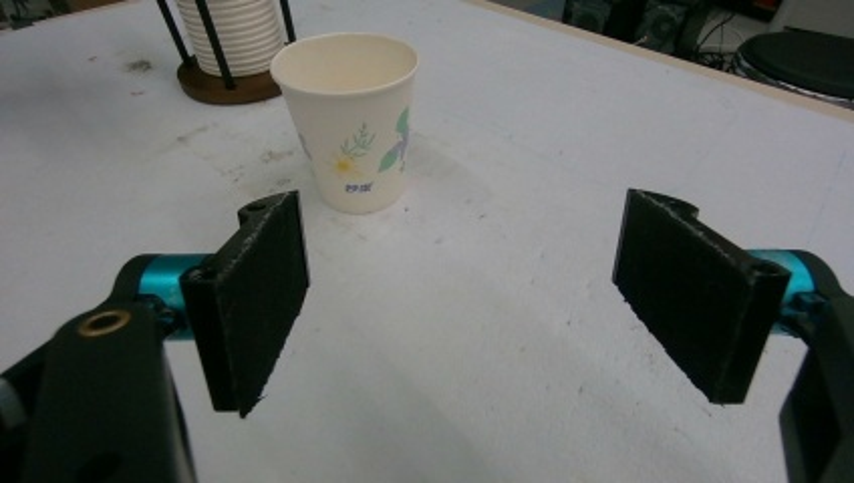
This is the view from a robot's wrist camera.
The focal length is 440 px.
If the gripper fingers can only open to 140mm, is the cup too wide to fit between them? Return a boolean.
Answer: false
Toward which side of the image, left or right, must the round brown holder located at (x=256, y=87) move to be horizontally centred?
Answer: right
